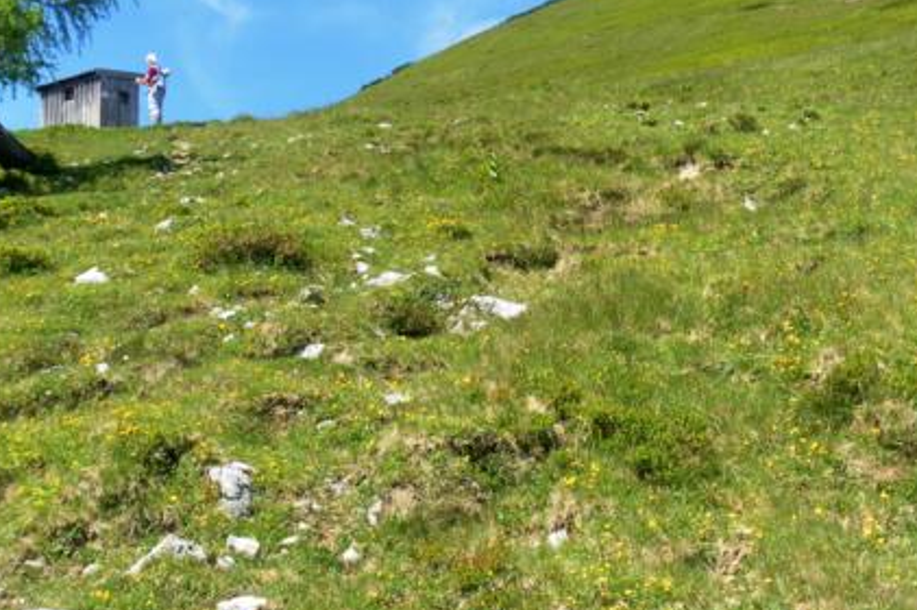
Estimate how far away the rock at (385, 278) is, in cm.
720.0
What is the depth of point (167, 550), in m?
3.857
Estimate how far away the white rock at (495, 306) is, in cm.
620.0
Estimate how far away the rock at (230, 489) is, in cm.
410.0
